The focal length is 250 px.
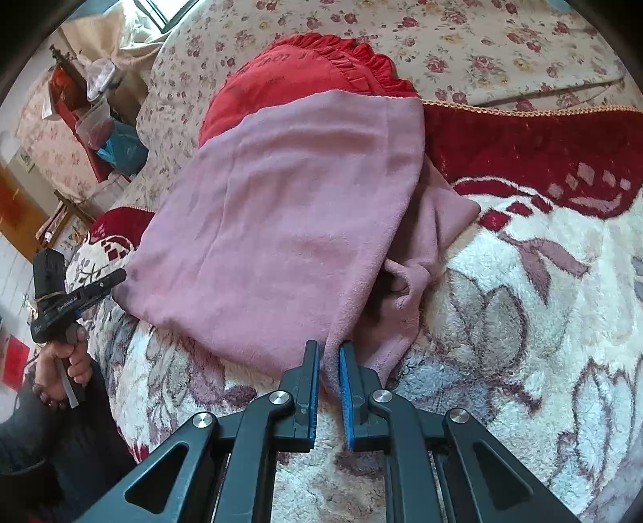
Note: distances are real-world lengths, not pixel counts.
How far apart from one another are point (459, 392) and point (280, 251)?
0.474ft

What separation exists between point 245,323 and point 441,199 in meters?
0.175

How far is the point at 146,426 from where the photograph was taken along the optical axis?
157mm

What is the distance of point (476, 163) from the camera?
0.646ft

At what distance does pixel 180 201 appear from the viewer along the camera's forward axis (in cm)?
27.6

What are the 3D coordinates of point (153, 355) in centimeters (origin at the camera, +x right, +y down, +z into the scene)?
(-17.7, 9.4, 20.3)

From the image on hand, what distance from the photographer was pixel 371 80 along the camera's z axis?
0.230 meters

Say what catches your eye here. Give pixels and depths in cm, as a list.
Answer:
- red frilled cushion (297, 73): 24.0 cm
- plush floral blanket (523, 322): 10.4 cm
- garment (281, 226): 18.9 cm

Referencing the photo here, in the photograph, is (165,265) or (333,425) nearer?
(333,425)

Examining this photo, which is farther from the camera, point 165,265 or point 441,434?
point 165,265

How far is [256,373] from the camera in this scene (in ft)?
0.471

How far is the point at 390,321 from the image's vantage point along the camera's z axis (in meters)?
0.128

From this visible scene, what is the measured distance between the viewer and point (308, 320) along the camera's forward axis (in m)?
0.139

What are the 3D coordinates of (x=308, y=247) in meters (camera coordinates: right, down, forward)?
(-0.008, -0.009, 0.165)

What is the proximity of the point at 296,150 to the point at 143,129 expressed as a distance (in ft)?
2.892

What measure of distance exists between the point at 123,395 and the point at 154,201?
0.562 m

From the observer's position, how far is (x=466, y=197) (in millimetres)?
188

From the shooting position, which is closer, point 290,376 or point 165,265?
point 290,376
